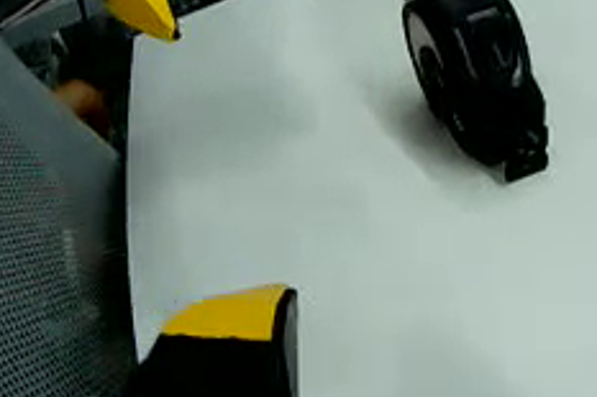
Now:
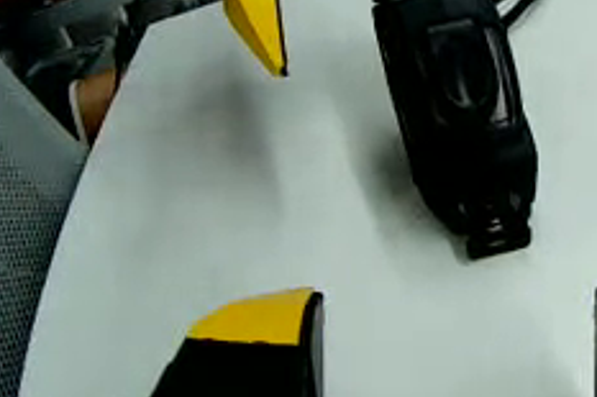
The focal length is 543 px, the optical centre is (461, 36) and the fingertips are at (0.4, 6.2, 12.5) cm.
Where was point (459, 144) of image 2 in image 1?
[495, 98]
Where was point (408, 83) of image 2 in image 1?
[454, 57]
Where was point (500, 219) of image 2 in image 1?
[525, 150]
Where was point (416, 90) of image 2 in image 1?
[461, 62]
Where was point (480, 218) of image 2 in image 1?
[511, 151]
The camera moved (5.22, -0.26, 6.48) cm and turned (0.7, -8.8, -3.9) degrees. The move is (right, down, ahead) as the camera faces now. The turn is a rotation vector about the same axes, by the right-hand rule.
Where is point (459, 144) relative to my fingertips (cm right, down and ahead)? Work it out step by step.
Match in image 1: (495, 98)
Lens distortion: small
Without the rotation = (495, 98) rotated by (-0.7, 8.8, 3.9) degrees = (576, 111)
Parallax in x = 576 − 459 = 117 px
Pixels from centre = 576 − 461 = 115 px
Depth = (focal length × move right − pixels from centre × move ahead) / parallax = (543 × 5.22 − 115 × 6.48) / 117 = (2834.46 − 745.2) / 117 = 2089.26 / 117 = 17.9 cm
Right of the camera = (x − centre x) × depth / focal length = (459 − 461) × 17.9 / 543 = -0.1 cm
Down from the camera = (y − centre y) × depth / focal length = (144 − 36) × 17.9 / 543 = 3.6 cm
From the fingertips = (right, down, depth) − fingertips = (-0.1, 3.6, 17.9) − (0.4, 6.2, 12.5) = (-0.5, -2.6, 5.4) cm
Would closing now pinch that exact spot? no
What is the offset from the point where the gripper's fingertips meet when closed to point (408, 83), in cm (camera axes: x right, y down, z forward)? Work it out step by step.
Match in image 1: (454, 57)
Lens distortion: small
Without the rotation = (454, 57) rotated by (-0.7, 8.8, 3.9) degrees = (536, 66)
Parallax in x = 536 − 408 = 128 px
Pixels from centre = 536 − 461 = 75 px
Depth = (focal length × move right − pixels from centre × move ahead) / parallax = (543 × 5.22 − 75 × 6.48) / 128 = (2834.46 − 486) / 128 = 2348.46 / 128 = 18.3 cm
Right of the camera = (x − centre x) × depth / focal length = (408 − 461) × 18.3 / 543 = -1.8 cm
Down from the camera = (y − centre y) × depth / focal length = (83 − 36) × 18.3 / 543 = 1.6 cm
From the fingertips = (right, down, depth) − fingertips = (-1.8, 1.6, 18.3) − (0.4, 6.2, 12.5) = (-2.2, -4.6, 5.8) cm
Would closing now pinch that exact spot? no
